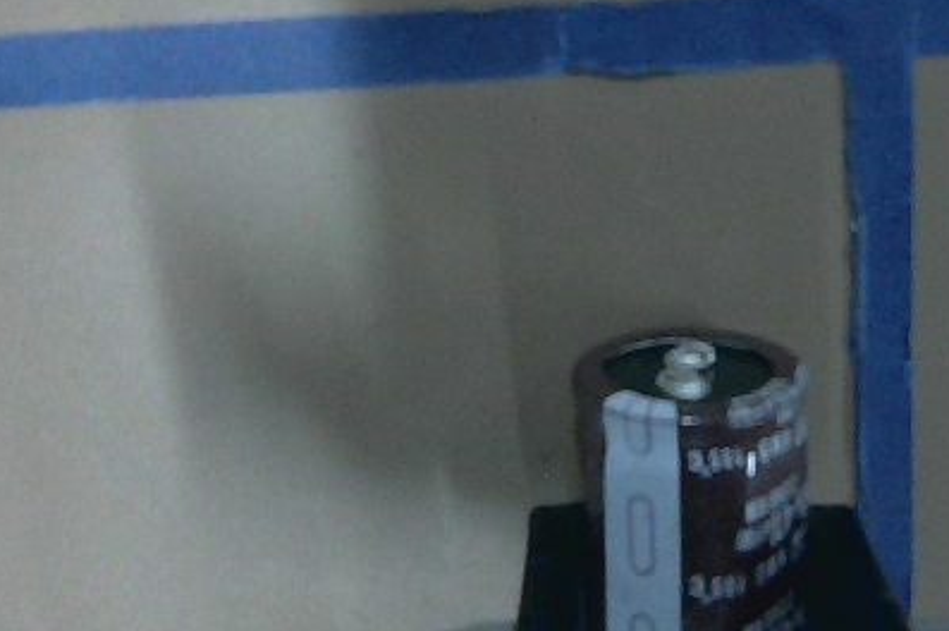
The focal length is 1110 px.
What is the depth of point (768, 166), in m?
0.158
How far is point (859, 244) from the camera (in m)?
0.160
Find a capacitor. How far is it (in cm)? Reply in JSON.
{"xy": [689, 414], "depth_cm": 13.5}
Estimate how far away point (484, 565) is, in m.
0.169
